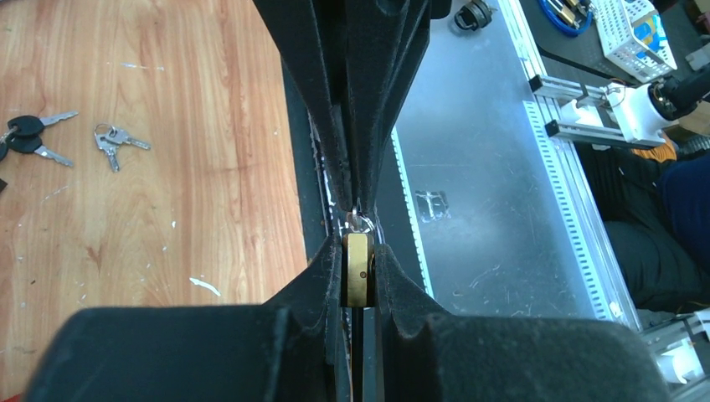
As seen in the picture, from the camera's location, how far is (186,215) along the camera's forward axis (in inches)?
14.84

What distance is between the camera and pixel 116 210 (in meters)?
0.349

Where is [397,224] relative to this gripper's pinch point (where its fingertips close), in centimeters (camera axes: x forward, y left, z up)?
(34.2, -4.9, -0.9)

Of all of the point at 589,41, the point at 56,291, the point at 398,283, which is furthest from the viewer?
the point at 589,41

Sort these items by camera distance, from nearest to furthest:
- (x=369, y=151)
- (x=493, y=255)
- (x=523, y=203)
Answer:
(x=369, y=151) < (x=493, y=255) < (x=523, y=203)

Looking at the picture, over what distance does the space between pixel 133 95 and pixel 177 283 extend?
0.213m

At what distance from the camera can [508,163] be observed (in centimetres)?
64.7

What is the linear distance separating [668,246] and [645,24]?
2.432 ft

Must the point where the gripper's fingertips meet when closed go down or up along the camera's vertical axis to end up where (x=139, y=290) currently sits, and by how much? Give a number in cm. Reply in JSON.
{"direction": "down", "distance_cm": 6.2}

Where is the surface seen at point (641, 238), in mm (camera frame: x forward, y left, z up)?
(794, -623, -74)

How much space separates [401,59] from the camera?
0.123 meters

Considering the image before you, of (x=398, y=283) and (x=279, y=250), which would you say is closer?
(x=398, y=283)

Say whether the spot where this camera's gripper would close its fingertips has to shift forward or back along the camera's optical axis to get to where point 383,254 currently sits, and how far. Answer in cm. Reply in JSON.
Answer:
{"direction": "back", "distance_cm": 2.3}

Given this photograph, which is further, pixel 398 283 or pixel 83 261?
pixel 83 261

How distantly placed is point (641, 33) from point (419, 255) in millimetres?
1157

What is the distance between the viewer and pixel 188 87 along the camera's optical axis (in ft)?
1.393

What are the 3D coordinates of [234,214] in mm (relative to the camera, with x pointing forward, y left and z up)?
(400, 140, -11)

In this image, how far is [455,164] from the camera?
1.911ft

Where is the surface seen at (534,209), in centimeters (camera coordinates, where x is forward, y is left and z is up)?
(63.8, -30.7, -0.9)

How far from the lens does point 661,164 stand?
3.159ft

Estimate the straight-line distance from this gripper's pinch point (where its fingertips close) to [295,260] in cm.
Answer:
27.9

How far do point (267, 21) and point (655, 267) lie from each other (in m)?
0.965

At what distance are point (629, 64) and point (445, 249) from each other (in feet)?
3.230

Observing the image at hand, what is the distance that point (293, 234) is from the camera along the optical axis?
0.423m

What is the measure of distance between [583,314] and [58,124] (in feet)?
2.510

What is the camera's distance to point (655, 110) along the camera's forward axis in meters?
0.802

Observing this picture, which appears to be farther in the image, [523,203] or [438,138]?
[523,203]
